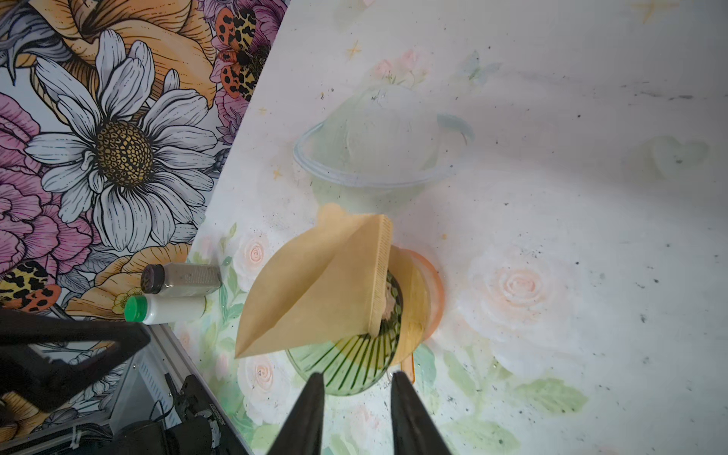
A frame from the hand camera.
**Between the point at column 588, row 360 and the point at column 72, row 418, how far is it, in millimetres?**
915

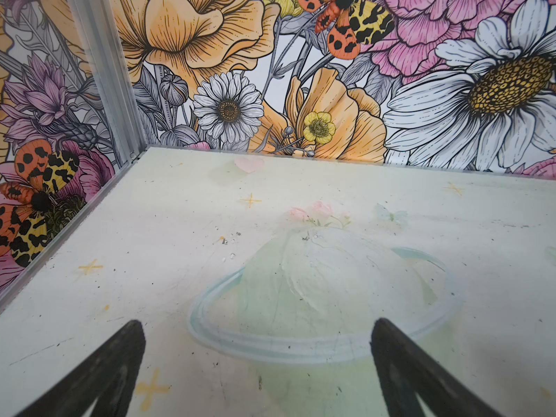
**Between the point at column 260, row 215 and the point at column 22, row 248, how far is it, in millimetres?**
294

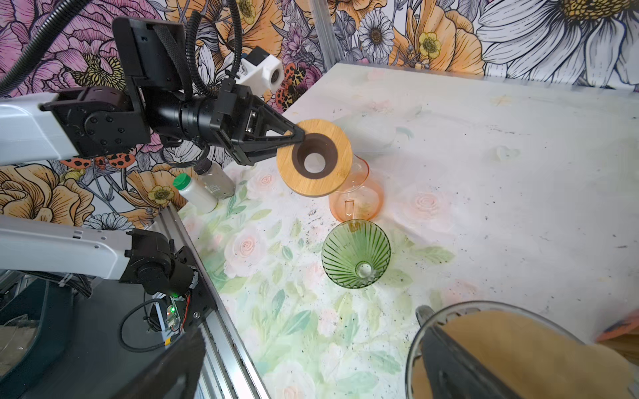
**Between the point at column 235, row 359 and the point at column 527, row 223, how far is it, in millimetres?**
492

